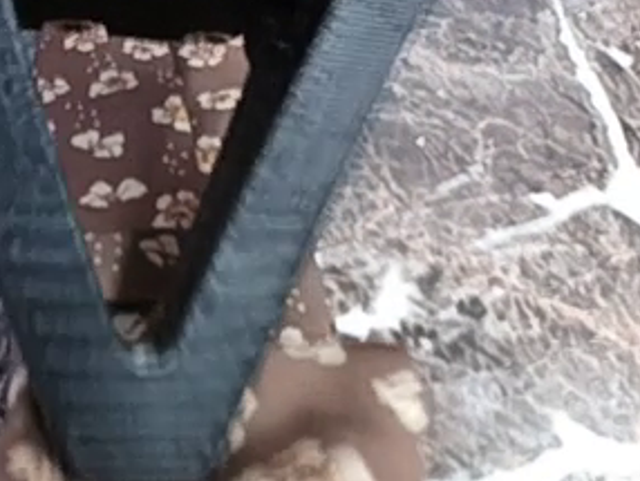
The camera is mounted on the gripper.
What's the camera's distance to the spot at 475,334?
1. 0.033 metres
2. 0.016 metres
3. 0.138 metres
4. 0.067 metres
3. 0.138 metres
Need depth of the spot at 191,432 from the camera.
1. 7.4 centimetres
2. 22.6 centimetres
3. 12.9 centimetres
1. 7.4 centimetres
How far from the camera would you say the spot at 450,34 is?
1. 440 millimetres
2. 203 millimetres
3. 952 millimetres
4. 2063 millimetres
2. 203 millimetres
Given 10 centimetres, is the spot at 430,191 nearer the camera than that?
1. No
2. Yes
1. No
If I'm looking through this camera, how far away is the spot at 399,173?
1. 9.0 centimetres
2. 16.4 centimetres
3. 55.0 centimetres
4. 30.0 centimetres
2. 16.4 centimetres
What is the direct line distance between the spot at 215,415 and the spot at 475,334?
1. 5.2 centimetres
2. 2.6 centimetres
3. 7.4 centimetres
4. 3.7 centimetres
3. 7.4 centimetres
